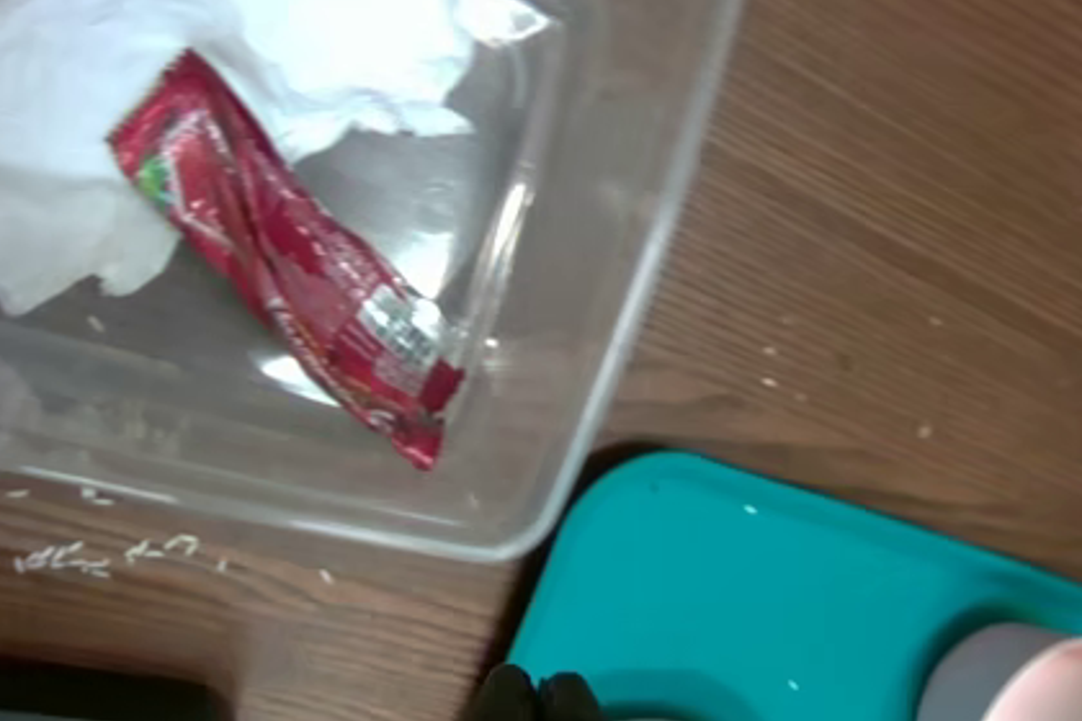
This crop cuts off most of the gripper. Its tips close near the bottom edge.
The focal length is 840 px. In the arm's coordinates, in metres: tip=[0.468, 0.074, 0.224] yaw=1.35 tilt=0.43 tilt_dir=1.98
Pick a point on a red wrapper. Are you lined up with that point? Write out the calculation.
Red wrapper: at (367, 333)
Going straight down, the gripper lands at: (330, 397)
Gap right in the picture ≈ 0.013 m
Gap up in the picture ≈ 0.019 m
Picture right, in the arm's axes = (cos(yaw), sin(yaw)) = (cos(1.35), sin(1.35)) = (0.219, 0.976)
Picture up, in the arm's axes = (-sin(yaw), cos(yaw)) = (-0.976, 0.219)
Move = gap right × picture right + gap up × picture up = 0.013 × (0.219, 0.976) + 0.019 × (-0.976, 0.219) = (-0.016, 0.017) m
Target = tip + move = (0.468, 0.074) + (-0.016, 0.017) = (0.452, 0.091) m
Length of the move = √((-0.016)² + 0.017²) = 0.023 m
Lined up (within 0.02 m)? 0.023 ≥ 0.02, so no
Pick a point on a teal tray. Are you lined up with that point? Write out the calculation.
Teal tray: at (756, 611)
Going straight down, the gripper lands at: (330, 397)
Gap right in the picture ≈ 0.196 m
Gap up in the picture ≈ -0.123 m
Picture right, in the arm's axes = (cos(yaw), sin(yaw)) = (cos(1.35), sin(1.35)) = (0.219, 0.976)
Picture up, in the arm's axes = (-sin(yaw), cos(yaw)) = (-0.976, 0.219)
Move = gap right × picture right + gap up × picture up = 0.196 × (0.219, 0.976) + (-0.123) × (-0.976, 0.219) = (0.163, 0.164) m
Target = tip + move = (0.468, 0.074) + (0.163, 0.164) = (0.631, 0.238) m
Length of the move = √(0.163² + 0.164²) = 0.231 m
Lined up (within 0.02 m)? 0.231 ≥ 0.02, so no
